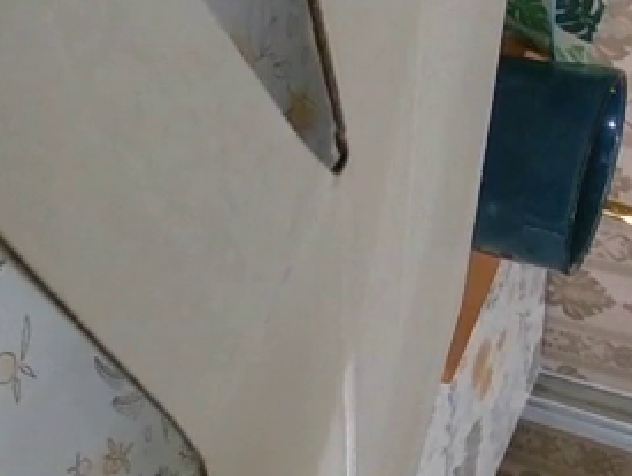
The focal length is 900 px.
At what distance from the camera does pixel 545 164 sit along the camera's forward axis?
36.3 cm

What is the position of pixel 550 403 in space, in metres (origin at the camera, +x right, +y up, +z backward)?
(0.240, -0.172, -0.933)

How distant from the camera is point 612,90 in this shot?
0.374 meters

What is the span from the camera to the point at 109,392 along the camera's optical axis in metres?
0.253

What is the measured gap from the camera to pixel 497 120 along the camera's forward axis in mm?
375

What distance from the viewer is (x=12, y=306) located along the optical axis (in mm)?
210

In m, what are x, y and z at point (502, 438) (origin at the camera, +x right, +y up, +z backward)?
(0.171, -0.185, -0.829)

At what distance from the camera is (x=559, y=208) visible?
1.193 ft

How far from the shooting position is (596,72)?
37.9 cm

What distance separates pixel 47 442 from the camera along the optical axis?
0.764ft

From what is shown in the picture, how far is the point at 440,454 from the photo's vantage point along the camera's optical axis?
24.89 inches

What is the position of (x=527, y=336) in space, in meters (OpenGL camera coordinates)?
(0.188, -0.090, -0.812)
